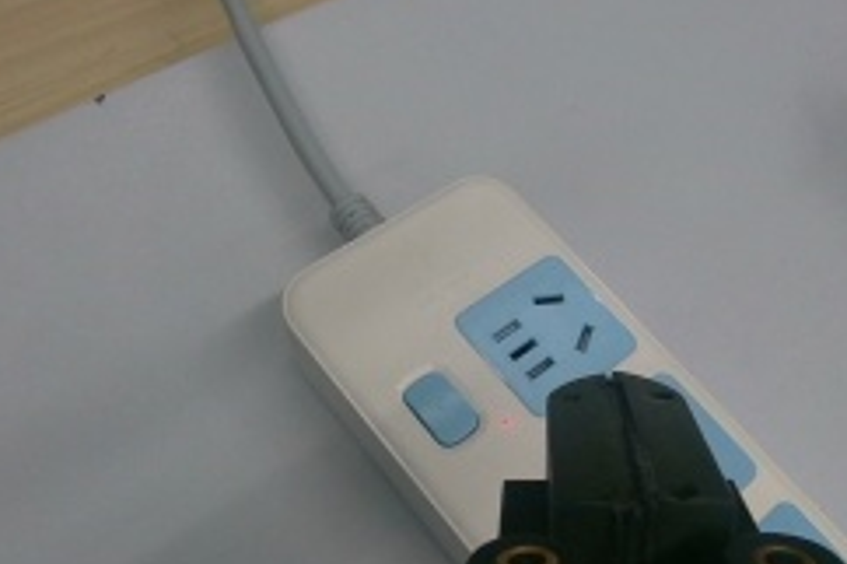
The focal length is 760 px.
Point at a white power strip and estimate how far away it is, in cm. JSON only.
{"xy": [453, 313], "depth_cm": 18.6}
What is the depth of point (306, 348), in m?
0.179
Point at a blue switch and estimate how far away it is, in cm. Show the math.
Pixel: (439, 401)
Edge pixels: (414, 383), (466, 435)
Size in the image = sqrt((466 - 414)^2 + (435 - 383)^2) = 74 px
Real size: about 1.7 cm
Distance = focal length * real size / size in the image = 760 * 1.7 / 74 = 17.5 cm
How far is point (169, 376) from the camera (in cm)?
19.9
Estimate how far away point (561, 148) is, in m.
0.249
